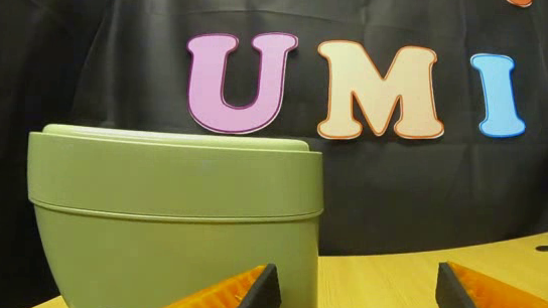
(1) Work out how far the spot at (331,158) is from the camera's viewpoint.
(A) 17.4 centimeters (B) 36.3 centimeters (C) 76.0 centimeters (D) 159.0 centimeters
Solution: C
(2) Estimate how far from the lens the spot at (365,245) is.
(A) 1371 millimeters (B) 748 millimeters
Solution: B
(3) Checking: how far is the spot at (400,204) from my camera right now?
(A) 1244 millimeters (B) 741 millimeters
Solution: B
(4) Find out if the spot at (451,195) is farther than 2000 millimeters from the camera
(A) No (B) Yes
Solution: A
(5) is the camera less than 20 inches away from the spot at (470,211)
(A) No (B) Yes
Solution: A
